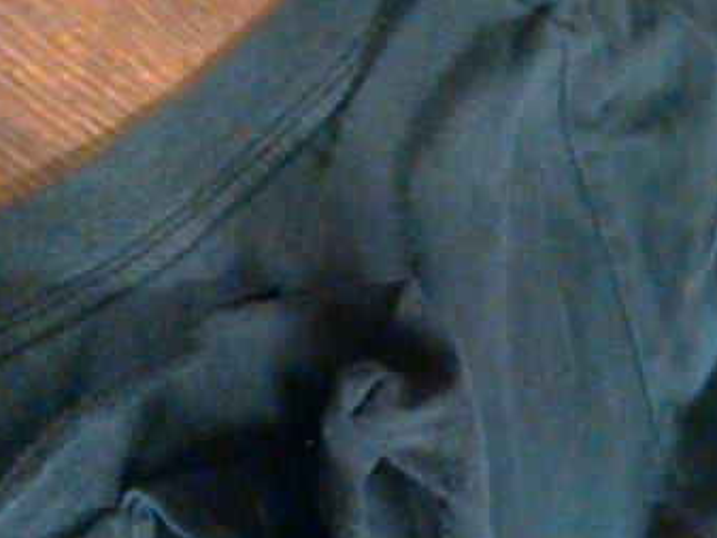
Which of these two is further from the camera: the spot at pixel [169, 228], the spot at pixel [647, 9]?
1) the spot at pixel [647, 9]
2) the spot at pixel [169, 228]

1)

How far does the camera sit from the spot at pixel [392, 402]?
1) 15.1 centimeters
2) 29.4 centimeters

1)

Range to the spot at pixel [586, 496]?
1) 9.0 centimeters
2) 85.0 centimeters
3) 19.0 centimeters
4) 40.1 centimeters

3)

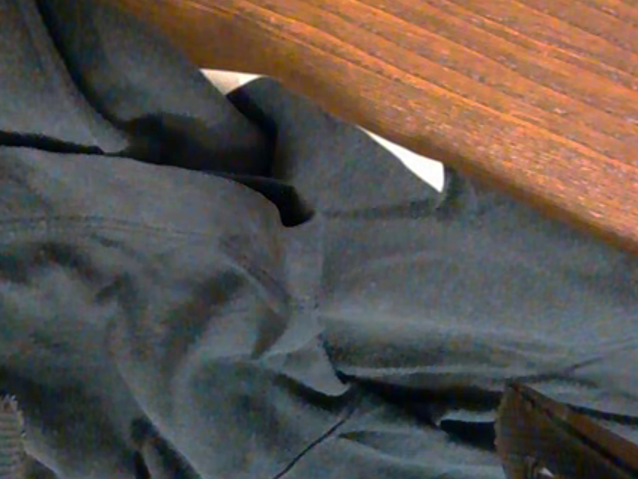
Which of these two is further from the camera: the spot at pixel [592, 223], the spot at pixel [36, 205]?
1) the spot at pixel [592, 223]
2) the spot at pixel [36, 205]

1)

How far does the camera sit from the spot at pixel [203, 223]?
1) 10.8 centimeters
2) 15.2 centimeters
3) 21.4 centimeters

2)

Range to the spot at pixel [542, 158]?
1) 30.2 centimeters
2) 53.8 centimeters
3) 17.0 centimeters
4) 9.5 centimeters

3)

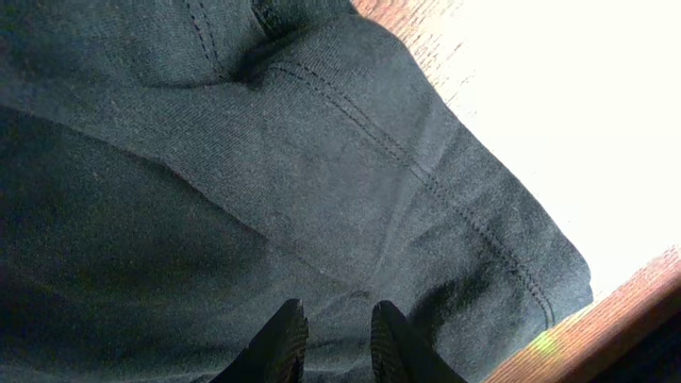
Which of these two is further from the camera: the spot at pixel [630, 286], the spot at pixel [578, 39]?
1) the spot at pixel [578, 39]
2) the spot at pixel [630, 286]

2)

How far does the camera sit from the spot at pixel [460, 320]?
1) 4.8 centimeters
2) 7.0 centimeters
3) 10.3 centimeters
4) 15.1 centimeters

4)

Range to the spot at pixel [25, 311]?
1) 105.2 centimeters
2) 25.7 centimeters
3) 12.7 centimeters
4) 52.0 centimeters

3)

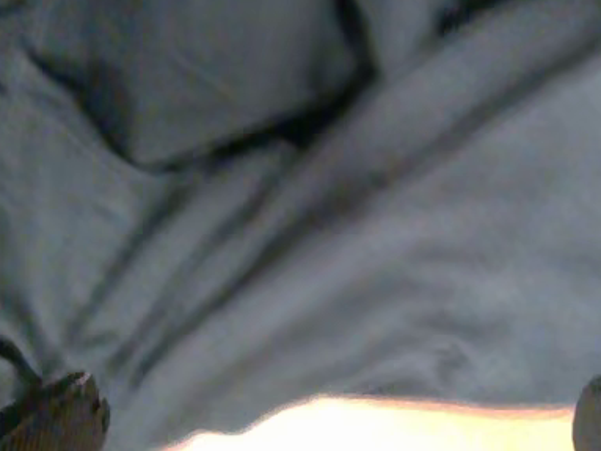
Which of these two is further from the camera: the spot at pixel [361, 21], the spot at pixel [306, 348]?
1) the spot at pixel [361, 21]
2) the spot at pixel [306, 348]

2)

How far does the camera sit from the spot at pixel [273, 390]?
1) 6.8 centimeters
2) 26.4 centimeters
3) 13.4 centimeters
4) 3.5 centimeters

2)

Range to the spot at pixel [184, 172]?
1) 13.3 centimeters
2) 6.8 centimeters
3) 26.0 centimeters

3)

